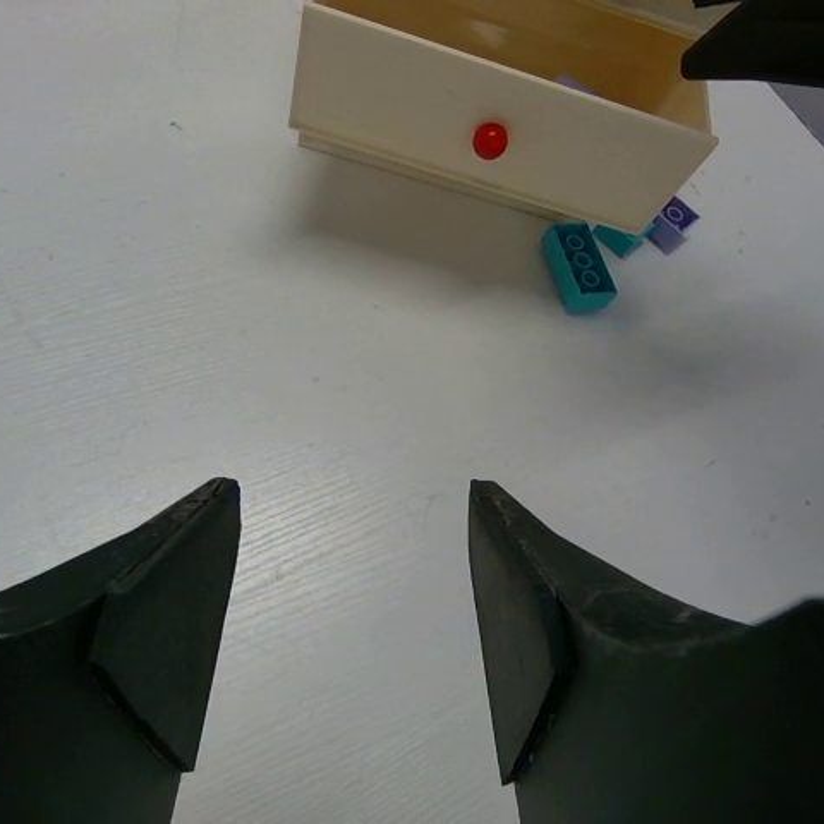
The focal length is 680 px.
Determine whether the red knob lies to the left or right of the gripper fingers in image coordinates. right
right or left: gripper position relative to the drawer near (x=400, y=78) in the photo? left
